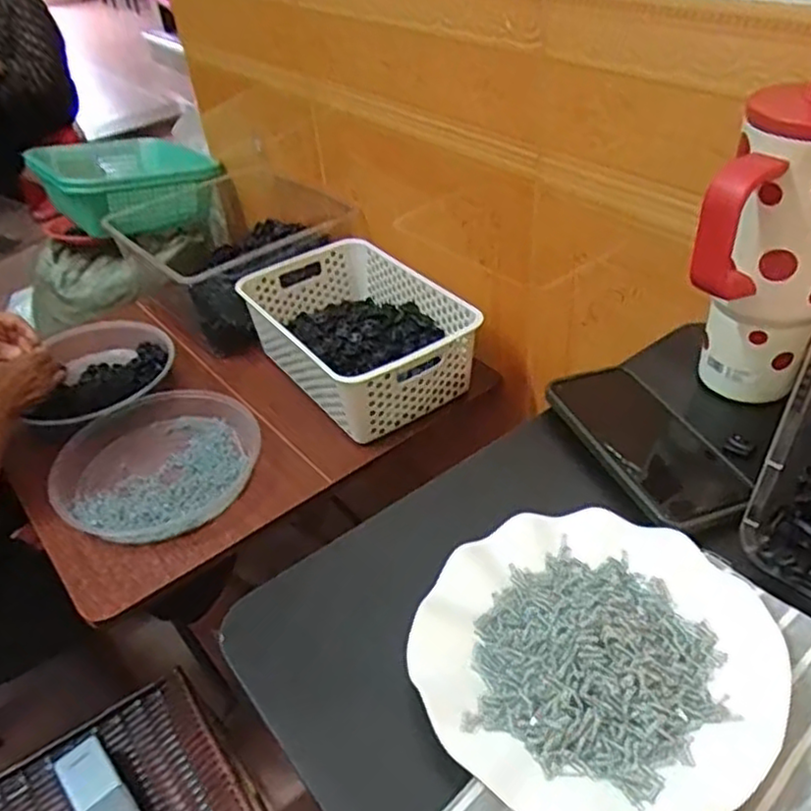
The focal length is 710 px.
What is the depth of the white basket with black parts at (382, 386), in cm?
94.0
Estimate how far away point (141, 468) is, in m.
0.816
